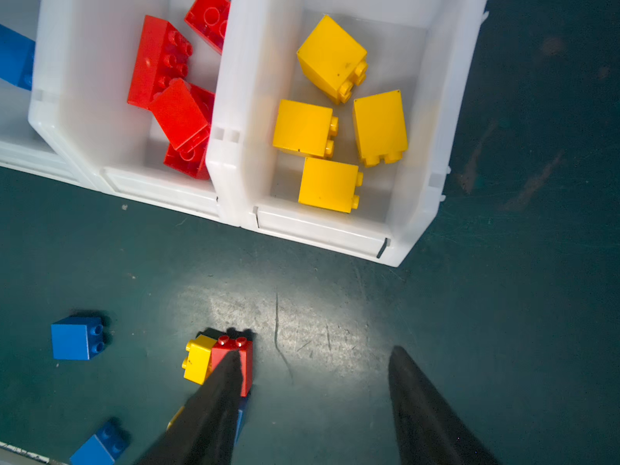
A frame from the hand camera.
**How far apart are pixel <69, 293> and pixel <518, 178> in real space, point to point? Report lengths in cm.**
41.3 centimeters

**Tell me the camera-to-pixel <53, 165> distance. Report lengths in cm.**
20.2 centimeters

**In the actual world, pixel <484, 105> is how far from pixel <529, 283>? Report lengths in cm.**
13.4 centimeters

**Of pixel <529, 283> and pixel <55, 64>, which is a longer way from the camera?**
Pixel <529, 283>

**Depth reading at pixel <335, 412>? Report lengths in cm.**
23.9 centimeters

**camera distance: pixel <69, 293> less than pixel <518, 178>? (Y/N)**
N

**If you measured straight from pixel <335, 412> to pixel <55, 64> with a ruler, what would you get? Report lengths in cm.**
31.4 centimeters

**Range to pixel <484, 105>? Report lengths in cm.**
19.8 centimeters

